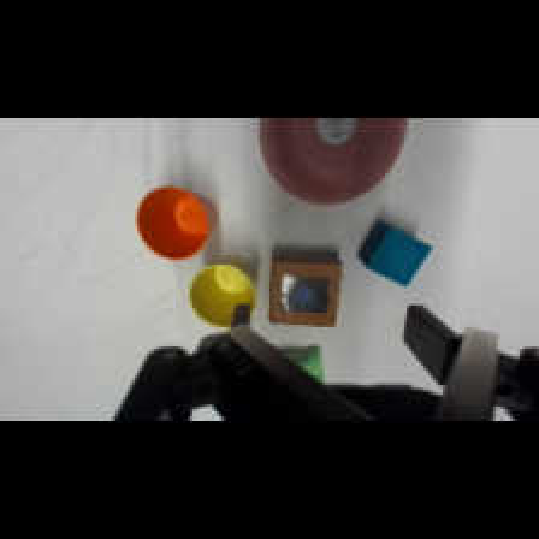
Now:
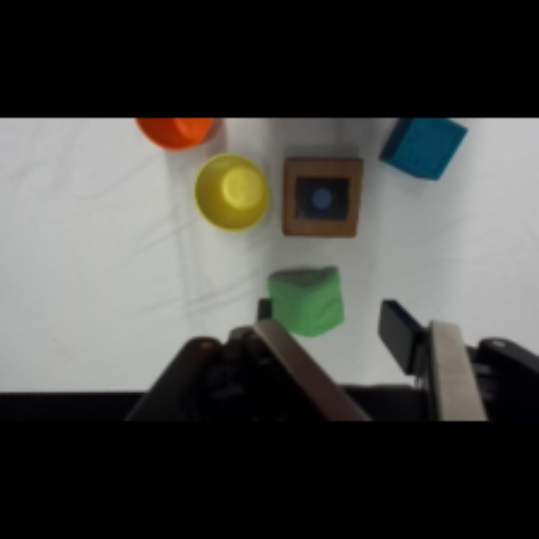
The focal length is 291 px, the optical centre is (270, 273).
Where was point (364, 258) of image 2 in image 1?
[344, 338]
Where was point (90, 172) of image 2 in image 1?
[92, 256]
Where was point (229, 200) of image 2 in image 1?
[220, 284]
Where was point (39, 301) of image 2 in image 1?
[36, 367]
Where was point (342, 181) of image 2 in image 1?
[323, 280]
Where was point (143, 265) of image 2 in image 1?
[138, 338]
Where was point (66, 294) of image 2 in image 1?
[62, 362]
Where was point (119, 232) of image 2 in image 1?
[116, 308]
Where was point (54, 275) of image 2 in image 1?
[52, 344]
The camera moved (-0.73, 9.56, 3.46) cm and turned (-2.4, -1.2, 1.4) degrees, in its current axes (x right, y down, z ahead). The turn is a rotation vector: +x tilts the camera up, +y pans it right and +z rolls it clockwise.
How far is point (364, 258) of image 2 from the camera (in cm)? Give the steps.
In image 1: (344, 338)
Lens distortion: small
With the camera's turn undone = (344, 338) rotated by (2.4, 1.2, -1.4) degrees = (351, 324)
Shift in y = 324 − 258 = 66 px
Pixels from centre = 324 − 273 = 51 px
Depth = (focal length × move down − pixels from centre × move ahead) ÷ shift = (291 × 9.56 − 51 × 3.46) ÷ 66 = (2781.96 − 176.46) ÷ 66 = 2605.5 ÷ 66 = 39.5 cm
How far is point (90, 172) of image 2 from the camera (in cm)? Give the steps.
In image 1: (92, 256)
Lens distortion: small
With the camera's turn undone = (92, 256) rotated by (2.4, 1.2, -1.4) degrees = (99, 248)
Shift in y = 248 − 172 = 76 px
Pixels from centre = 248 − 273 = -25 px
Depth = (focal length × move down − pixels from centre × move ahead) ÷ shift = (291 × 9.56 − (-25) × 3.46) ÷ 76 = (2781.96 − (-86.5)) ÷ 76 = 2868.46 ÷ 76 = 37.7 cm
